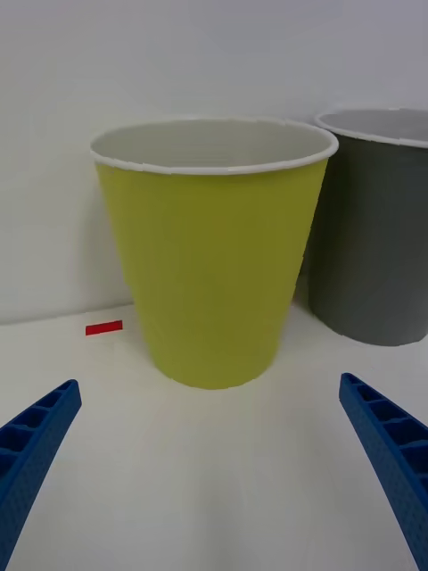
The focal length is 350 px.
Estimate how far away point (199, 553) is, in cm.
24.0
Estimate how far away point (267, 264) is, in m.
0.28
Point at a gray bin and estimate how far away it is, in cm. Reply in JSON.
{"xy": [369, 238], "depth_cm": 34.6}
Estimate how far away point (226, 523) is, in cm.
25.5
